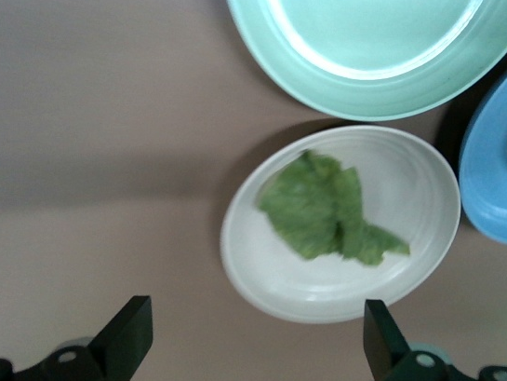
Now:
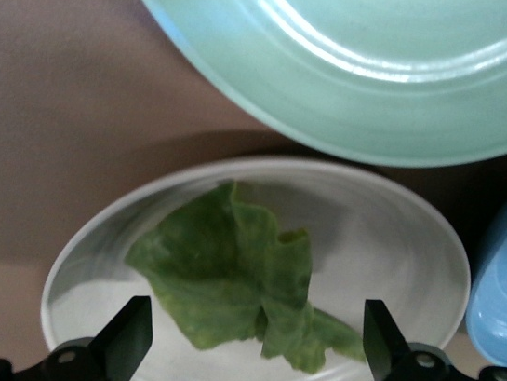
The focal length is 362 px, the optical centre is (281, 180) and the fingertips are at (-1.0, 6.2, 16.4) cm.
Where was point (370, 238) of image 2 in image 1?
[394, 170]
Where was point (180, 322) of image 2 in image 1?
[291, 243]
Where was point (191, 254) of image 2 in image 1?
[293, 195]
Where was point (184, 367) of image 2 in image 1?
[296, 277]
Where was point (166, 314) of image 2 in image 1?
[282, 240]
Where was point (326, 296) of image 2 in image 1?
[376, 214]
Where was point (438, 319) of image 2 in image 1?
[448, 219]
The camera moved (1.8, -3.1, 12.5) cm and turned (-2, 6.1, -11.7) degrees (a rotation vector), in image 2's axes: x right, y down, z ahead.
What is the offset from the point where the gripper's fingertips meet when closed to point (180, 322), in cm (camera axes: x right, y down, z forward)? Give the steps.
Match in image 1: (291, 243)
Lens distortion: small
Without the rotation = (291, 243) rotated by (2, -6.1, 11.7) degrees = (241, 227)
Parallax in y = 227 - 322 = -95 px
Pixels from centre = 227 - 180 = 47 px
Depth = (focal length * move down - pixels from centre * move ahead) / parallax = (362 * (-3.1) - 47 * 12.5) / (-95) = (-1122.2 - 587.5) / (-95) = -1709.7 / (-95) = 18.0 cm
Right of the camera = (x - centre x) * depth / focal length = (180 - 281) * 18.0 / 362 = -5.0 cm
Down from the camera = (y - centre y) * depth / focal length = (322 - 180) * 18.0 / 362 = 7.1 cm
From the fingertips = (right, down, depth) - fingertips = (-5.0, 7.1, 18.0) - (-1.0, 6.2, 16.4) = (-4.0, 0.9, 1.6) cm
Between the fingers? maybe
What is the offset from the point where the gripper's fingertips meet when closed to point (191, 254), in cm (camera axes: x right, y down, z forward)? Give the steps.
Match in image 1: (293, 195)
Lens distortion: small
Without the rotation = (293, 195) rotated by (2, -6.1, 11.7) degrees = (253, 181)
Parallax in y = 181 - 254 = -73 px
Pixels from centre = 181 - 180 = 1 px
Depth = (focal length * move down - pixels from centre * move ahead) / parallax = (362 * (-3.1) - 1 * 12.5) / (-73) = (-1122.2 - 12.5) / (-73) = -1134.7 / (-73) = 15.5 cm
Right of the camera = (x - centre x) * depth / focal length = (191 - 281) * 15.5 / 362 = -3.9 cm
Down from the camera = (y - centre y) * depth / focal length = (254 - 180) * 15.5 / 362 = 3.2 cm
From the fingertips = (right, down, depth) - fingertips = (-3.9, 3.2, 15.5) - (-1.0, 6.2, 16.4) = (-2.9, -3.0, -0.9) cm
Between the fingers? no
